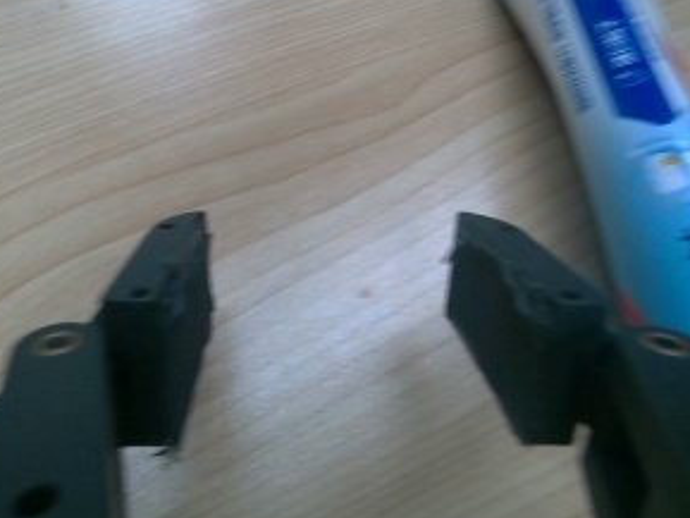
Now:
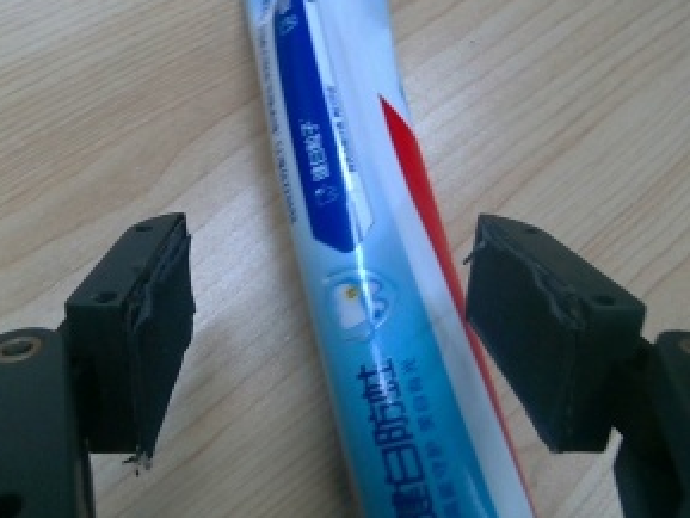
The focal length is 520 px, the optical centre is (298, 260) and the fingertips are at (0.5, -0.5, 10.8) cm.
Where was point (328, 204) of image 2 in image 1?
[634, 85]
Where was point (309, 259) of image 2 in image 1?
[606, 140]
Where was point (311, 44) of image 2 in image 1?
out of view
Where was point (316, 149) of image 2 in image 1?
[616, 41]
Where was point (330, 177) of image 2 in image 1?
[637, 63]
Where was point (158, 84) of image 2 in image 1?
[409, 24]
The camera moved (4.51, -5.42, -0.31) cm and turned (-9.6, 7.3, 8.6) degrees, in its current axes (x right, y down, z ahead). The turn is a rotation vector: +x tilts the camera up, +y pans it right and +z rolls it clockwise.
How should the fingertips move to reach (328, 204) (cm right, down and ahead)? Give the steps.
Same point in image 1: (634, 85)
Lens distortion: small
Corrected for the turn = (634, 85) rotated by (9.6, -7.3, -8.6) degrees = (533, -48)
Shift in y = -48 - 204 = -252 px
Pixels from centre = -48 - 260 = -308 px
Depth = (focal length · move down - pixels from centre · move ahead) / shift = (520 · (-5.42) - (-308) · (-0.31)) / (-252) = (-2818.4 - 95.48) / (-252) = -2913.88 / (-252) = 11.6 cm
Right of the camera = (x - centre x) · depth / focal length = (328 - 298) · 11.6 / 520 = 0.7 cm
Down from the camera = (y - centre y) · depth / focal length = (204 - 260) · 11.6 / 520 = -1.2 cm
From the fingertips = (right, down, depth) - fingertips = (0.7, -1.2, 11.6) - (0.5, -0.5, 10.8) = (0.2, -0.7, 0.8) cm
Between the fingers? maybe
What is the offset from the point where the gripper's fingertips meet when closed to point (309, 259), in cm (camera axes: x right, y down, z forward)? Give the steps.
Same point in image 1: (606, 140)
Lens distortion: small
Corrected for the turn = (606, 140) rotated by (9.6, -7.3, -8.6) degrees = (510, 14)
Shift in y = 14 - 259 = -245 px
Pixels from centre = 14 - 260 = -246 px
Depth = (focal length · move down - pixels from centre · move ahead) / shift = (520 · (-5.42) - (-246) · (-0.31)) / (-245) = (-2818.4 - 76.26) / (-245) = -2894.66 / (-245) = 11.8 cm
Right of the camera = (x - centre x) · depth / focal length = (309 - 298) · 11.8 / 520 = 0.2 cm
Down from the camera = (y - centre y) · depth / focal length = (259 - 260) · 11.8 / 520 = 0.0 cm
From the fingertips = (right, down, depth) - fingertips = (0.2, 0.0, 11.8) - (0.5, -0.5, 10.8) = (-0.3, 0.5, 1.0) cm
Between the fingers? maybe
